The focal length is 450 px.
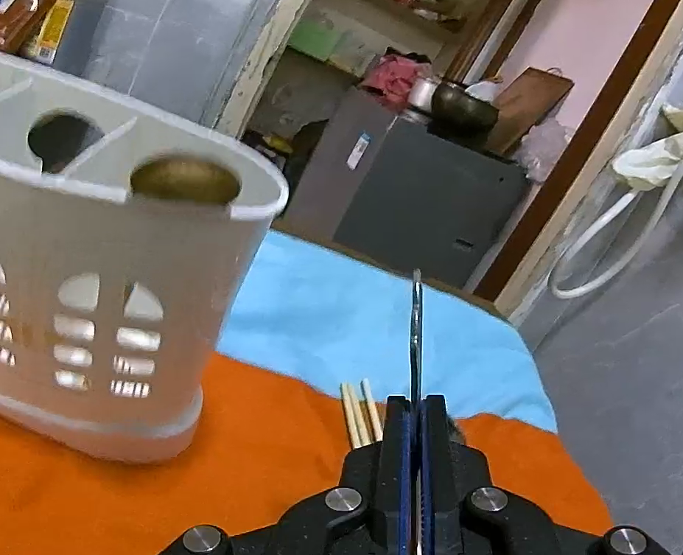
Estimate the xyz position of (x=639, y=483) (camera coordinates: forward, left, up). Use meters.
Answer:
(0.642, -0.543, -0.386)

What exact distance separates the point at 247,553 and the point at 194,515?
0.115 m

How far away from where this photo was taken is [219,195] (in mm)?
108

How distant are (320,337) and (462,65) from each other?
1.856 metres

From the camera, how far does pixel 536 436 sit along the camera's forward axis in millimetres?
338

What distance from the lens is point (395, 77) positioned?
1.606 m

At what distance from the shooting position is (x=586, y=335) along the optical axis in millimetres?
893

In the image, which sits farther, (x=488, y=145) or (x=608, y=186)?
(x=488, y=145)

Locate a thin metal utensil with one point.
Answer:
(416, 328)

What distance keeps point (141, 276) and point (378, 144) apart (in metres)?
1.062

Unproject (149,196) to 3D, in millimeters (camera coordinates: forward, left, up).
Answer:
(103, 48, 20)

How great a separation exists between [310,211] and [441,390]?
113.8cm

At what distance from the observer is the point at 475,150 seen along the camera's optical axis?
3.865 ft

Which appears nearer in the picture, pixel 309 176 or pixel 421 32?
pixel 309 176

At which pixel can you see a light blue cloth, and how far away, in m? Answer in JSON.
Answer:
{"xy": [332, 312], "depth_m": 0.338}

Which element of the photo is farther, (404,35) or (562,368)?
(404,35)

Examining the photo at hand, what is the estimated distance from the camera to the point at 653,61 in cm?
73.2

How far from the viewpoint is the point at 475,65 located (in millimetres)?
1795

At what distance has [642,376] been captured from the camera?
724 mm

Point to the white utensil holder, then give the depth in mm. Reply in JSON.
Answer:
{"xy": [37, 268], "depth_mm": 109}
